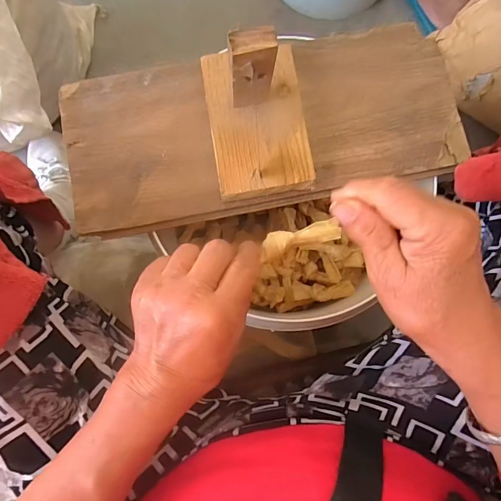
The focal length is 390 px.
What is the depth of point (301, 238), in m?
0.300
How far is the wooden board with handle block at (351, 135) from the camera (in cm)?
33.4
